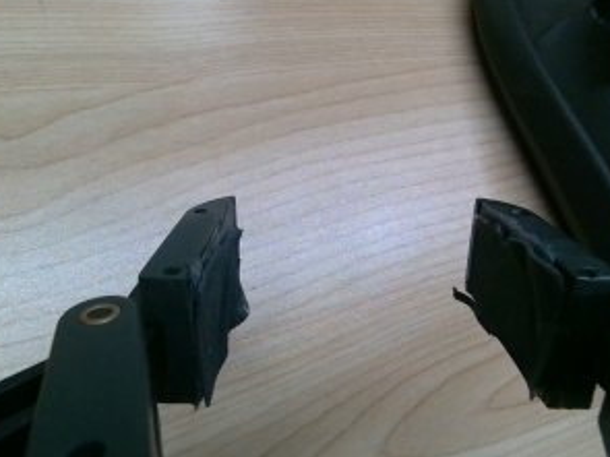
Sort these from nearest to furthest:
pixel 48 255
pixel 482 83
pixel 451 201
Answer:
pixel 48 255 → pixel 451 201 → pixel 482 83

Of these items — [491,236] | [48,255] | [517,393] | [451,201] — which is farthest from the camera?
[451,201]

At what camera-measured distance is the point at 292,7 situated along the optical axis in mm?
178

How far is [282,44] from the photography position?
170 millimetres

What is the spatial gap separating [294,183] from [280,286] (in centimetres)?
3.6

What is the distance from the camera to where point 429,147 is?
0.561 feet

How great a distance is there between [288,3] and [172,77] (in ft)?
0.198

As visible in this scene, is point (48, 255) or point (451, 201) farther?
point (451, 201)

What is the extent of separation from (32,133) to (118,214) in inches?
1.42

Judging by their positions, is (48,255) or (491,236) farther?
(48,255)

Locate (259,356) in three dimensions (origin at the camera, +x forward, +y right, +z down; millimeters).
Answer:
(128, -13, 36)

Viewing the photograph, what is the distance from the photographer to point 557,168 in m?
0.163

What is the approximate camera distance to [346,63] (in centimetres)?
17.5

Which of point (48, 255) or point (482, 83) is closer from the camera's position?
point (48, 255)

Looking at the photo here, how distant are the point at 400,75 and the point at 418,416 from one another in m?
0.127

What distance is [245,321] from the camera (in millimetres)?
131

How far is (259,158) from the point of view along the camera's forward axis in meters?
0.150

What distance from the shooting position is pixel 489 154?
0.583 ft

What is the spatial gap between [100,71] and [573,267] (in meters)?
0.145

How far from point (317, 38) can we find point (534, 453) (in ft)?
0.539

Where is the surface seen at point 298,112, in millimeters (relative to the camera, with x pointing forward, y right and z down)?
(161, -2, -42)

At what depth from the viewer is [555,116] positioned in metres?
0.163

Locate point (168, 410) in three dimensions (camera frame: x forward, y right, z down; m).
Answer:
(0.117, -0.036, 0.047)
